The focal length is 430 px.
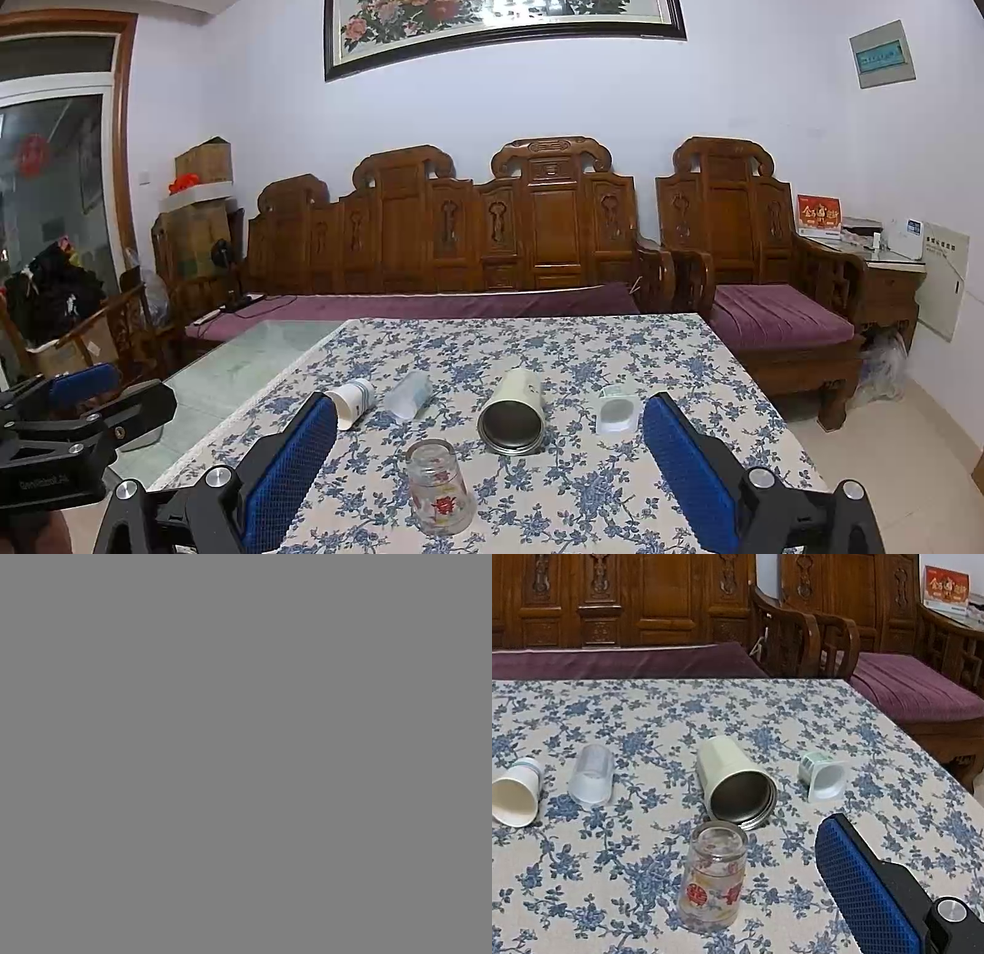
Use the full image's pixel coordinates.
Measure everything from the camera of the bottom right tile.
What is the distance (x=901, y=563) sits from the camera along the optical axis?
1.722 metres

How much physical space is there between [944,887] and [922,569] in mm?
1738

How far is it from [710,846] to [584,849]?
0.191m

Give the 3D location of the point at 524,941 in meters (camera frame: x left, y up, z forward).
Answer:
(0.198, -0.193, 0.362)

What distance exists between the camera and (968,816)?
25.23 inches

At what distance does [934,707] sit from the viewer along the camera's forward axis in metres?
1.298

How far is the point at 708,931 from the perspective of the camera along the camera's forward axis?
0.420 metres

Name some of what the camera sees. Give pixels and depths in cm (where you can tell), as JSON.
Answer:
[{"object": "white paper cup", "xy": [514, 792], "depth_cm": 48.1}, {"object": "steel tumbler", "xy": [735, 790], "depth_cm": 57.4}, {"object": "carved wooden sofa", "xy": [532, 614], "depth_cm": 140.1}, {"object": "clear plastic cup", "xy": [591, 775]}, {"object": "small white-green cup", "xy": [822, 775], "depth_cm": 63.0}]

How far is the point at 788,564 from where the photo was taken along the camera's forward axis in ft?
5.313

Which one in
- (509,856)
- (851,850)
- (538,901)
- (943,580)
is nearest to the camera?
(851,850)

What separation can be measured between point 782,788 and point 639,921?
1.050 ft

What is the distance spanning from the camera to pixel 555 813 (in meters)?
0.535

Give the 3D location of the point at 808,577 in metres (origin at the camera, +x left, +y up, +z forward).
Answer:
(-0.313, 0.701, 1.650)

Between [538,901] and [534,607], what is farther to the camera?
[534,607]

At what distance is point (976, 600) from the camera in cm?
181.9

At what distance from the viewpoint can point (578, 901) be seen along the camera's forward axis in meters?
0.424

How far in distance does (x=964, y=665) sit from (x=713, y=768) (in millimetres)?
1407

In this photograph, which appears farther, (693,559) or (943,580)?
(943,580)
